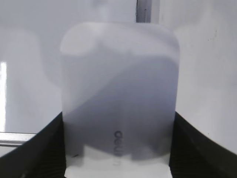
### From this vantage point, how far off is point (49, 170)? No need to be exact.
It's about 8cm away.

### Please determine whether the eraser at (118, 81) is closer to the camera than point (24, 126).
Yes.

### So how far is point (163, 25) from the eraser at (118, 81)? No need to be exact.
That's roughly 16cm.

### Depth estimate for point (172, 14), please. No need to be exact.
24cm.

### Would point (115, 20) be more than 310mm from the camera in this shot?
No.

